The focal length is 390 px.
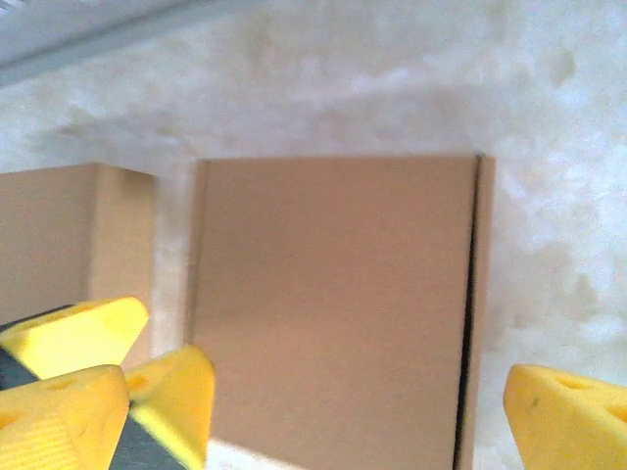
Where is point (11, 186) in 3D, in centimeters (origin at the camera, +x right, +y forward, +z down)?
(-22.7, 28.6, -4.0)

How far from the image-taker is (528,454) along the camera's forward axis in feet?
0.278

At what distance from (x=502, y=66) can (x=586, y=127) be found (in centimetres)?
5.3

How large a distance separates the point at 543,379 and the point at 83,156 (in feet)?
1.214

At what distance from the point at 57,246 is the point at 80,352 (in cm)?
10.5

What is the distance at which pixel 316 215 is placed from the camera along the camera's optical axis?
0.611 feet

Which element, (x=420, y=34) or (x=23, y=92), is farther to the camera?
(x=23, y=92)

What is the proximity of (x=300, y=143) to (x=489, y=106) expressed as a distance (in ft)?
0.369

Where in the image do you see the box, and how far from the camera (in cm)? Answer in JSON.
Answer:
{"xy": [333, 304], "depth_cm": 18.0}

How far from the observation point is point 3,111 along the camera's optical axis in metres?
0.386

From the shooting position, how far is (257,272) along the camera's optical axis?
0.646 feet

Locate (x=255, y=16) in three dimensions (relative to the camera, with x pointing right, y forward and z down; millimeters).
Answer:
(-41, 269, -157)

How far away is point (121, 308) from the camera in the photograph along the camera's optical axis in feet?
0.671

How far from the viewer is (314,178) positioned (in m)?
0.188

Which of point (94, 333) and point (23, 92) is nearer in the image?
point (94, 333)

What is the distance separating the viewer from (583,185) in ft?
0.612

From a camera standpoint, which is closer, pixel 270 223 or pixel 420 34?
pixel 270 223

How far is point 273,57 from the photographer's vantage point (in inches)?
10.27
